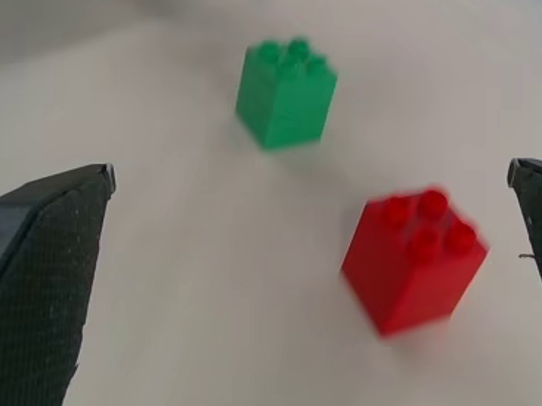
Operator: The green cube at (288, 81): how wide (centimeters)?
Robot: 4 cm
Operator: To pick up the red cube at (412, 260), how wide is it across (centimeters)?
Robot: 5 cm
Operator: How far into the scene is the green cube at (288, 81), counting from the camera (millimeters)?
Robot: 256 mm
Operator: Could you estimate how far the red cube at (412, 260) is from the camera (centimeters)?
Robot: 19 cm
